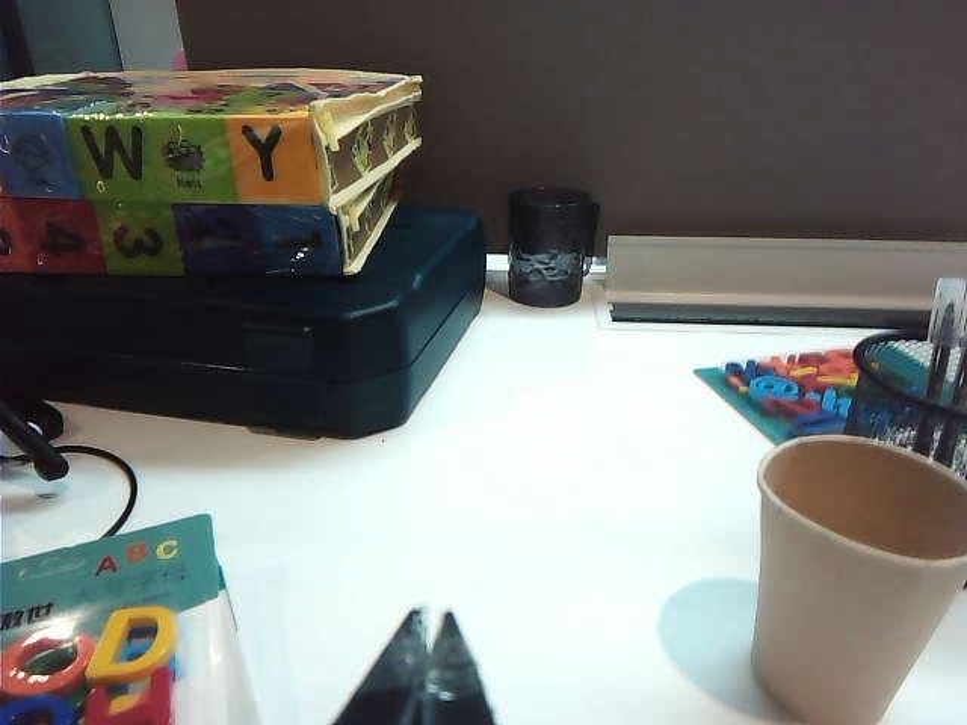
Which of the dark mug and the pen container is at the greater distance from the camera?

the dark mug

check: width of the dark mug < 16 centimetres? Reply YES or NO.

YES

